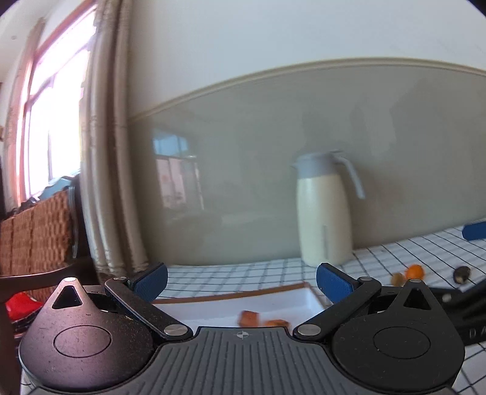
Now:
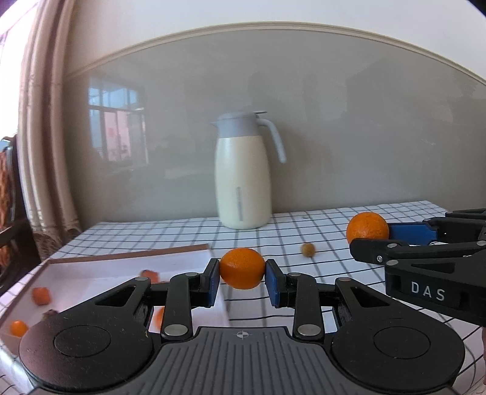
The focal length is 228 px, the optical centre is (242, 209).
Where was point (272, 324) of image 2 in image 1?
hidden
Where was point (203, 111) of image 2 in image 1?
[278, 153]
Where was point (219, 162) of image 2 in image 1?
[302, 203]
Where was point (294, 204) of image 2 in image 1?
[370, 239]
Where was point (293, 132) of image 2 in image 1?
[364, 168]
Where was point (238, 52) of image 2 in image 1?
[303, 93]
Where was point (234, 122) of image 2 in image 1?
[313, 163]
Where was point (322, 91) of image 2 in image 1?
[384, 124]
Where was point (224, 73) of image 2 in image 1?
[292, 114]
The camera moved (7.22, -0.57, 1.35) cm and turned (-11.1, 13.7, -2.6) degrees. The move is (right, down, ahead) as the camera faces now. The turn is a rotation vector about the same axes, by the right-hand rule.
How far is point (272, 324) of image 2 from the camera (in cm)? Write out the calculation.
Match in image 1: hidden, so can't triangulate
Estimated depth ~ 25.1 cm
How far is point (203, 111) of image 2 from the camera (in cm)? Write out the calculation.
Match in image 1: (278, 153)
Lens distortion: too large to triangulate
Estimated depth ~ 58.5 cm
